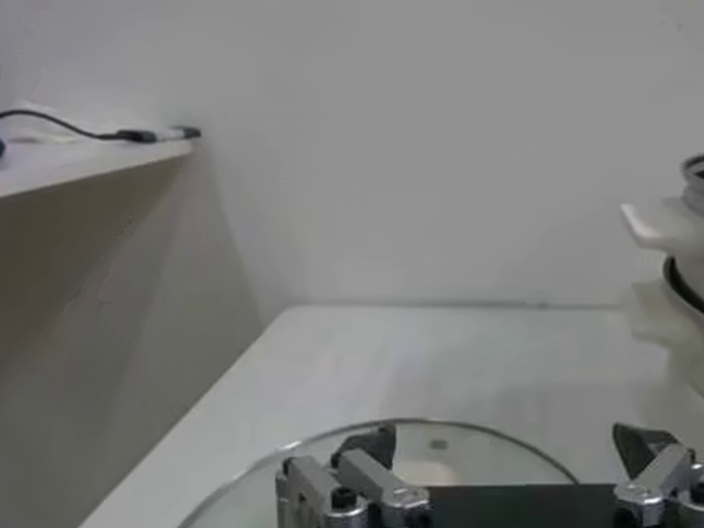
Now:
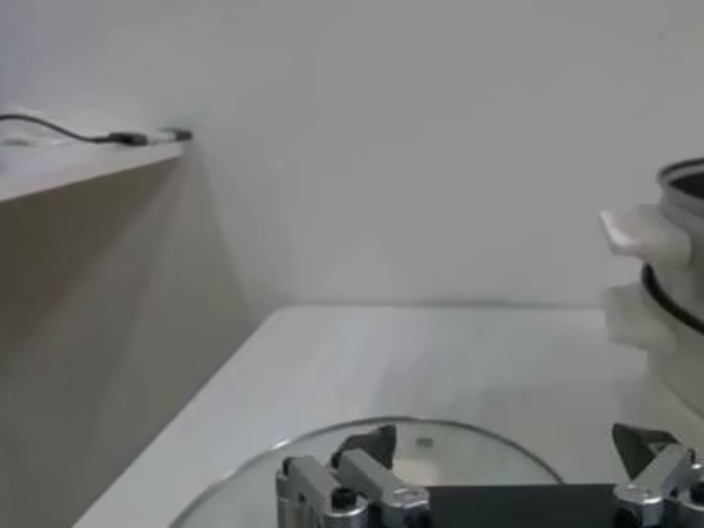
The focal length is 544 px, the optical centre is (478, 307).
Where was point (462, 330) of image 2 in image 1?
[474, 330]
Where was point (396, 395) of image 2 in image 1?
[407, 397]
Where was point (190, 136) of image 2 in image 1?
[199, 133]
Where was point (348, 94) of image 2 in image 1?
[359, 90]
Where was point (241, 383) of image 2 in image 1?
[249, 383]
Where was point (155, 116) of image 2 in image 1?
[164, 113]
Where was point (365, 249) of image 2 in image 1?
[375, 248]
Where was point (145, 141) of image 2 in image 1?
[154, 138]
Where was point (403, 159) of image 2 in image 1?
[414, 156]
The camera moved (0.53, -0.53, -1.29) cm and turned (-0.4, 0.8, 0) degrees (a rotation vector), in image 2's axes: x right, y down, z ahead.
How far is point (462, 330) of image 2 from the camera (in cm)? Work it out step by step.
Same point in image 1: (474, 330)
Lens distortion: small
Corrected for the turn = (474, 330) rotated by (0.4, -0.8, 0) degrees = (466, 326)
Parallax in x = 466 − 462 = 4 px, too small to triangulate
Estimated depth ≈ 64.3 cm
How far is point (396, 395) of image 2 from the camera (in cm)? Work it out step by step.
Same point in image 1: (407, 397)
Lens distortion: small
Corrected for the turn = (407, 397) rotated by (0.4, -0.8, 0) degrees = (399, 393)
Parallax in x = 399 − 396 = 3 px, too small to triangulate
Estimated depth ≈ 52.0 cm
